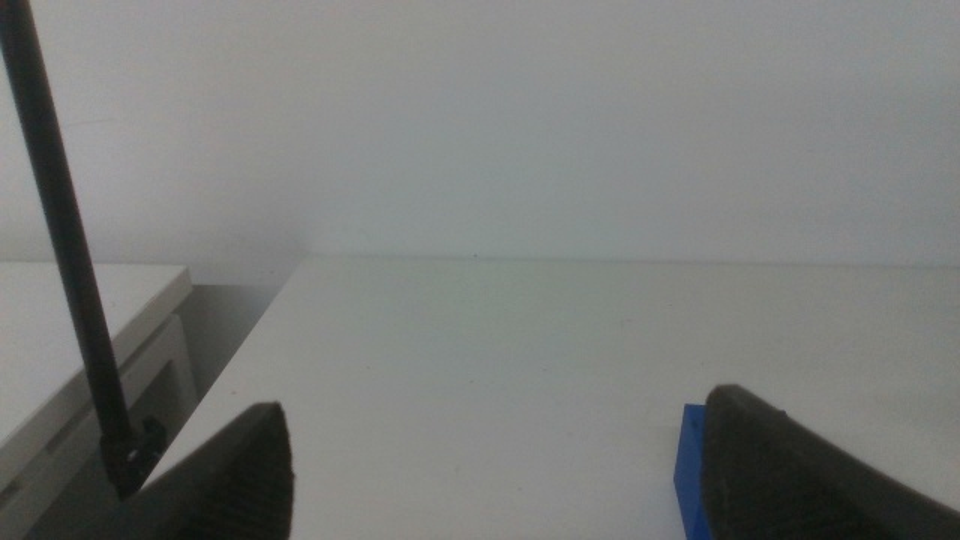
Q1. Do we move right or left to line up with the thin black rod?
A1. Left.

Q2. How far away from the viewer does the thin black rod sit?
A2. About 37 centimeters.

